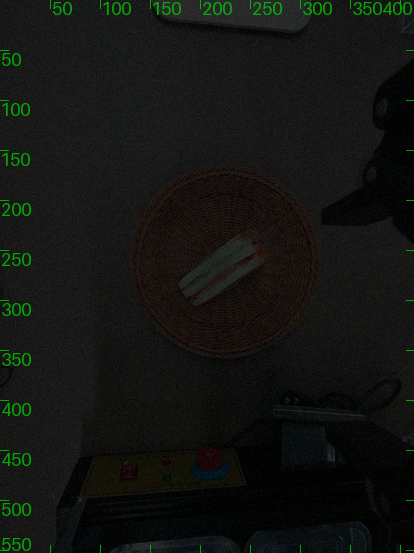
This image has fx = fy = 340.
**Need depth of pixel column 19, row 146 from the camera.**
0.515 m

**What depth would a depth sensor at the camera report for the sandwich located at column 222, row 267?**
0.465 m

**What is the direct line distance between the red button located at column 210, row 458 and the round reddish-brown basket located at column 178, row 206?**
0.390 m

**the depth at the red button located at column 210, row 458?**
0.507 m

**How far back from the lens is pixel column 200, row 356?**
0.567 m

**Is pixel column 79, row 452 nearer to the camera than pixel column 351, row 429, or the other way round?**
Pixel column 351, row 429

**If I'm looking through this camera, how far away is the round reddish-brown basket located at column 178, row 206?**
0.527 m

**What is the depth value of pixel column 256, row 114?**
0.560 m

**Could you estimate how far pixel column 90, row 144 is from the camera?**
0.528 m

